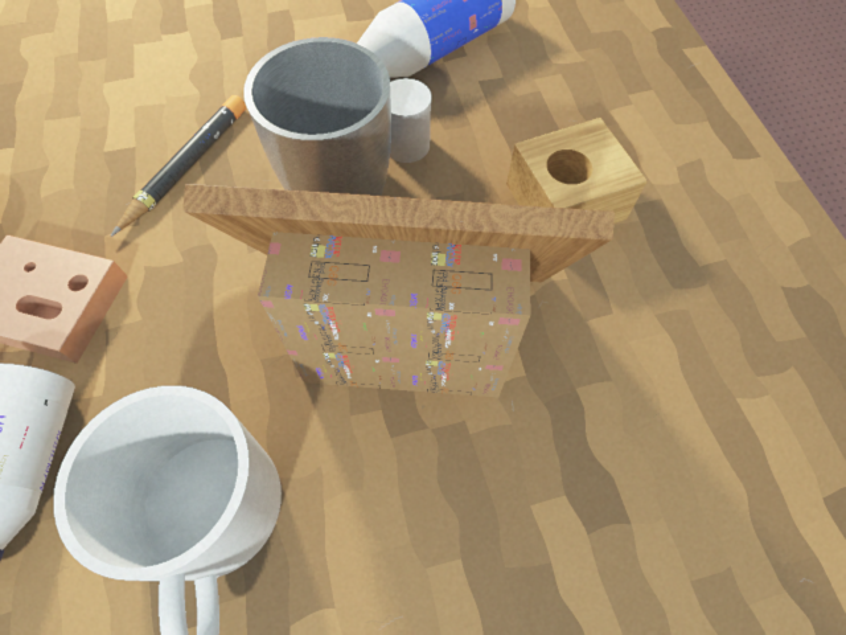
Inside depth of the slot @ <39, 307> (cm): 1.5
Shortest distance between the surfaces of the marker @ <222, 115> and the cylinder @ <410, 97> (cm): 11.3
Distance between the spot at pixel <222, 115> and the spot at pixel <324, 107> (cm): 9.0
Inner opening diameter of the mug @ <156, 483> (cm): 7.4
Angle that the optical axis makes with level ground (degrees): 63
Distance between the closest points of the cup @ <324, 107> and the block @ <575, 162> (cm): 8.3
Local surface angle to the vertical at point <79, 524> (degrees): 1
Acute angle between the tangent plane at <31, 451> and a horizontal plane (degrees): 68
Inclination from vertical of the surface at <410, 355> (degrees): 0
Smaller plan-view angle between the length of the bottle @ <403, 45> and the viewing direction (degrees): 50
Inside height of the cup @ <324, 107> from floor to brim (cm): 8.4
